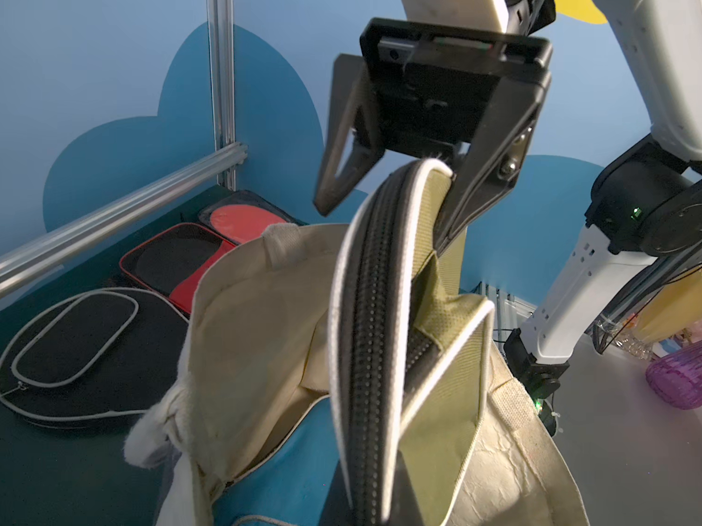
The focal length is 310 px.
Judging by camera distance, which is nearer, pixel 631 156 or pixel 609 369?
pixel 631 156

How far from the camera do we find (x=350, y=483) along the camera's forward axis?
6.4 cm

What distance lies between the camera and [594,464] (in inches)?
18.89

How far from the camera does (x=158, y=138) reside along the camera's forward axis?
618 mm

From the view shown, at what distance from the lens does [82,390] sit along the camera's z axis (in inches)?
14.69

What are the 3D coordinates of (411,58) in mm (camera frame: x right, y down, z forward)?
(31, -96, 160)

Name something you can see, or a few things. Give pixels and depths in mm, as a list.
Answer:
- black case (83, 357): 396 mm
- red-paddle packs (184, 265): 541 mm

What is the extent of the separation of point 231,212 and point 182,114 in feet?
0.65

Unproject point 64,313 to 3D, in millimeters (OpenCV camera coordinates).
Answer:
(-375, 62, 425)

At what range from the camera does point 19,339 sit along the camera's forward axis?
1.306ft

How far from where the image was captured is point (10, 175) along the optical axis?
1.416 feet

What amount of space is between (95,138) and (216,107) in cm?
27.3

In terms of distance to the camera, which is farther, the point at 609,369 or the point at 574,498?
the point at 609,369

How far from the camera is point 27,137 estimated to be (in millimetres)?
434

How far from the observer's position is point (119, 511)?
0.32m

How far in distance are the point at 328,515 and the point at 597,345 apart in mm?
831

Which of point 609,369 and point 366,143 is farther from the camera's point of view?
point 609,369

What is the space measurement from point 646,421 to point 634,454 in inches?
3.97
